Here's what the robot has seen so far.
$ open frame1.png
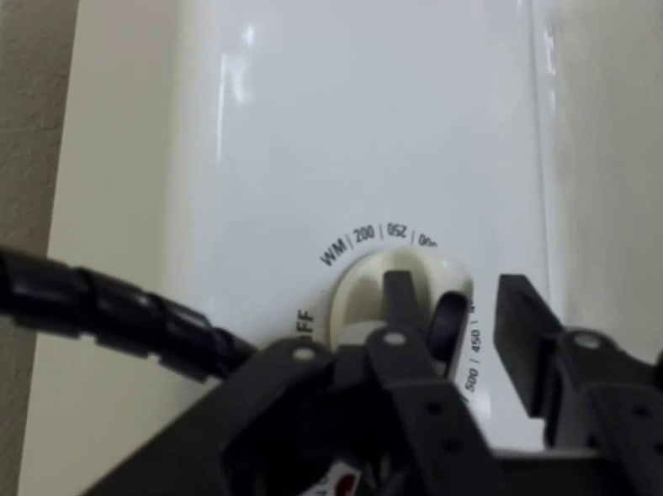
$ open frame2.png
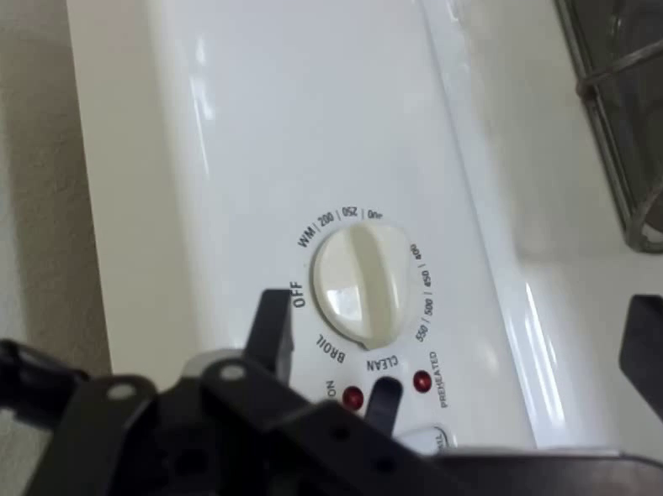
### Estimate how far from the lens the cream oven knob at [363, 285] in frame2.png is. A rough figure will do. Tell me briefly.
About 253 mm from the camera.

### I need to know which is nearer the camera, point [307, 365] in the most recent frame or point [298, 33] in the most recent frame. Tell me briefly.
Should be point [307, 365] in the most recent frame.

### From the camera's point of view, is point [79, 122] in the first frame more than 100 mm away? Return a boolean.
true

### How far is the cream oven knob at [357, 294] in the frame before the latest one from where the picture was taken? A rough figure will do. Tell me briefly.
I'd estimate 178 mm.

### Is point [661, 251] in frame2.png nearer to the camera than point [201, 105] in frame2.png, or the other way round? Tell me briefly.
Looks like point [201, 105] in frame2.png.

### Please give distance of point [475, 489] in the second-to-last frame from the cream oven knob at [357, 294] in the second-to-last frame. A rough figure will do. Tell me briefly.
104 mm or so.

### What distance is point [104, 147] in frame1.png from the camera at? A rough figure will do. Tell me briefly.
Roughly 189 mm.

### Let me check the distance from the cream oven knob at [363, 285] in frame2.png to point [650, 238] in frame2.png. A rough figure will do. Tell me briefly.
About 230 mm.

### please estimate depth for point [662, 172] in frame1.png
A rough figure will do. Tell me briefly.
It's 343 mm away.

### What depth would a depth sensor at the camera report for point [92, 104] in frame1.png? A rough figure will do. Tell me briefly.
200 mm from the camera.

